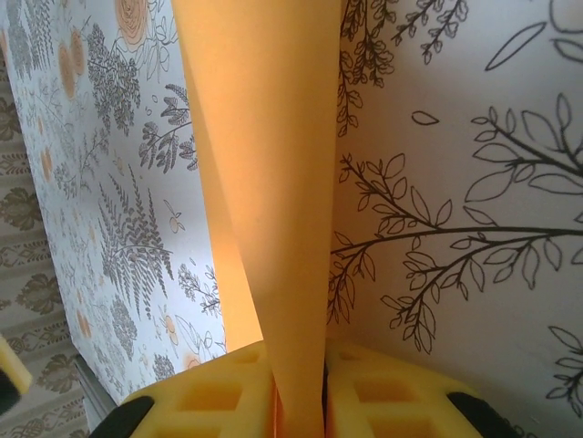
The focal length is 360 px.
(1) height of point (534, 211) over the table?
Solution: 0.0 inches
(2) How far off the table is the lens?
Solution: 2.7 inches
